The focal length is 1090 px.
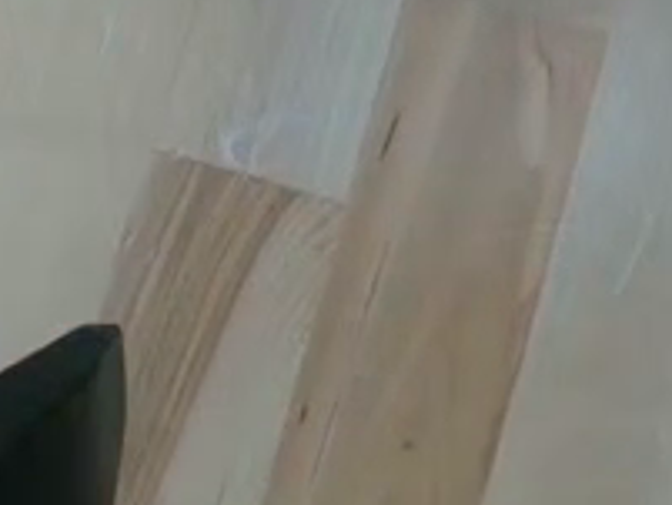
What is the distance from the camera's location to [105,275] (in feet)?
0.756

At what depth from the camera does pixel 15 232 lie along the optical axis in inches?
9.10

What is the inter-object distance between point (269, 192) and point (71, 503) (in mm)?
142

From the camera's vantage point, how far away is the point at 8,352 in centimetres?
23.2

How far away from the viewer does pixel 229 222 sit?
0.229m

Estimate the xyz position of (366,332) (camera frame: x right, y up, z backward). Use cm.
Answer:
(0.6, -1.6, -22.8)

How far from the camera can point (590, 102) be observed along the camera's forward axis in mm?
224

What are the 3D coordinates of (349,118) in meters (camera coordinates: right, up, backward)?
(0.003, 0.028, -0.227)

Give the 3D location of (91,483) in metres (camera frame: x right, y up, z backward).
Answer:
(-0.021, -0.020, -0.096)

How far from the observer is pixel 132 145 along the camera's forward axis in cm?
22.9

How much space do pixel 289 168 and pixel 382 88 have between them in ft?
0.085

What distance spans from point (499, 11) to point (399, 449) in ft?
0.307

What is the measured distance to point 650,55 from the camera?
22.3 centimetres

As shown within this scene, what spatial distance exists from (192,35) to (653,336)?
0.377 ft

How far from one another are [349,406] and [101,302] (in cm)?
5.7

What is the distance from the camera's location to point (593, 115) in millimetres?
224

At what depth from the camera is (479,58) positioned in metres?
0.225

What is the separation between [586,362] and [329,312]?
5.4cm
